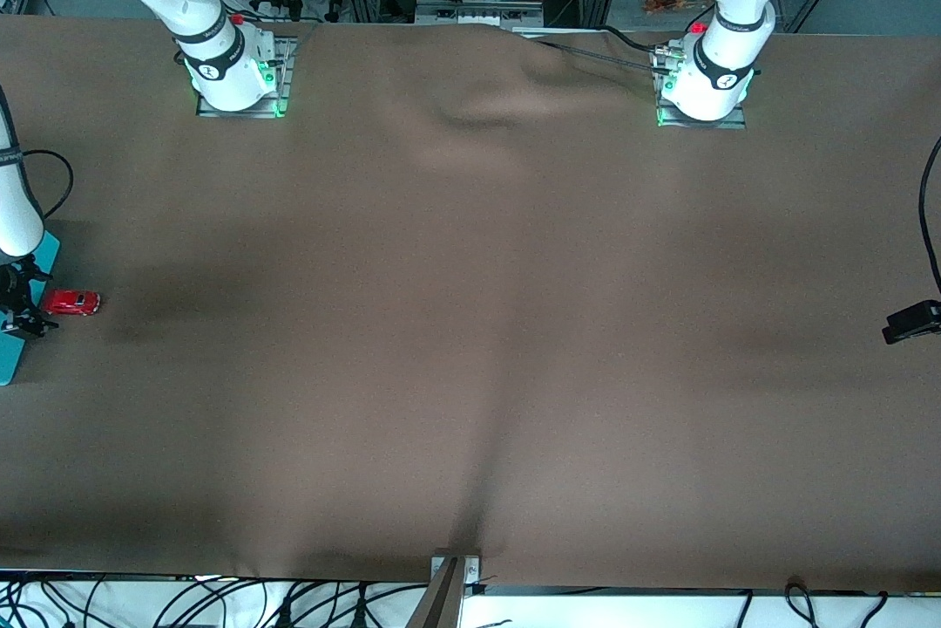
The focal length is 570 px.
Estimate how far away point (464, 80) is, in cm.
126.7
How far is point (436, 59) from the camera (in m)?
1.28
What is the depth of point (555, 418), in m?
1.04
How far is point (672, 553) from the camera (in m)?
0.97
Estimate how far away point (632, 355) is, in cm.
107.9
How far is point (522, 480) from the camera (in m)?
1.01
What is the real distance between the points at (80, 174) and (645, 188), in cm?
119.5
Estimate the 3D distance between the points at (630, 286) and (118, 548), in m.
1.03
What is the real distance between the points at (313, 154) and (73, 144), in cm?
52.4
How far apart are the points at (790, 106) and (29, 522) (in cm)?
171.3
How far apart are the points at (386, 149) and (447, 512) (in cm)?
75.0
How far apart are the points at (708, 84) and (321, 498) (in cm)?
110.8
